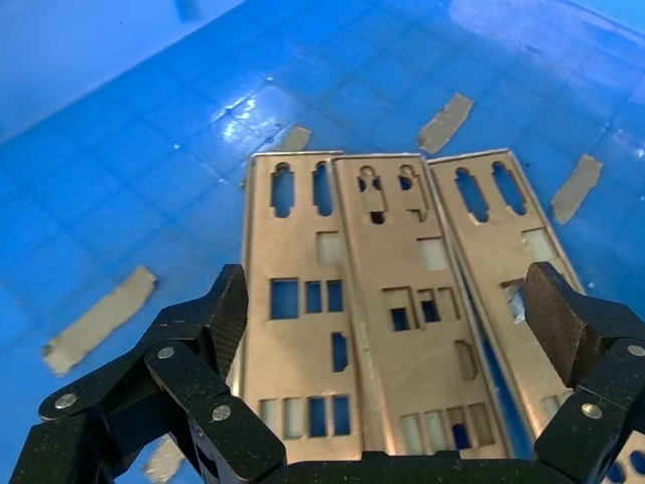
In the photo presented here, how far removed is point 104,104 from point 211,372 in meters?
0.185

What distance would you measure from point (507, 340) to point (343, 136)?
0.401 feet

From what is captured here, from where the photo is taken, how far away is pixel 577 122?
22.4 centimetres

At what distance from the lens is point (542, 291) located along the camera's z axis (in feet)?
0.436

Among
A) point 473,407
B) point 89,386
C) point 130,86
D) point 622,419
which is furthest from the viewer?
point 130,86

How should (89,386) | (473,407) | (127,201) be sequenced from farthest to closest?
(127,201) > (473,407) > (89,386)

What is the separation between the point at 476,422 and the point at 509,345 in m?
0.033

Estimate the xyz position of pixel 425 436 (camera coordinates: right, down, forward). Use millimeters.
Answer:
(35, 66, 145)

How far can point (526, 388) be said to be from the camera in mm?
153

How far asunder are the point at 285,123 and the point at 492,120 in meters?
0.108

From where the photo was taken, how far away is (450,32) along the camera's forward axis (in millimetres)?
263

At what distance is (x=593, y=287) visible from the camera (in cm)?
17.6

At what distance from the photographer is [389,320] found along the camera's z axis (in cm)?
16.6

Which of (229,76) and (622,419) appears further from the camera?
(229,76)

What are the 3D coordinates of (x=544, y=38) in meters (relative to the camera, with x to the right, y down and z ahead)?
(0.137, -0.126, 0.261)

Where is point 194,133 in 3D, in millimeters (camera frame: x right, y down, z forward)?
(-62, -53, 220)

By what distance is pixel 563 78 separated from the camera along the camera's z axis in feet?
0.795

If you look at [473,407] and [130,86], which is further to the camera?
[130,86]

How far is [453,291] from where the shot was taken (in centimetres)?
17.2

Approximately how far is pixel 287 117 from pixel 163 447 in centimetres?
15.7

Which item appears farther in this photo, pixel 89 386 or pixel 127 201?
pixel 127 201

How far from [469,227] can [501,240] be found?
0.015 metres

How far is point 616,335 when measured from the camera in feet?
0.338
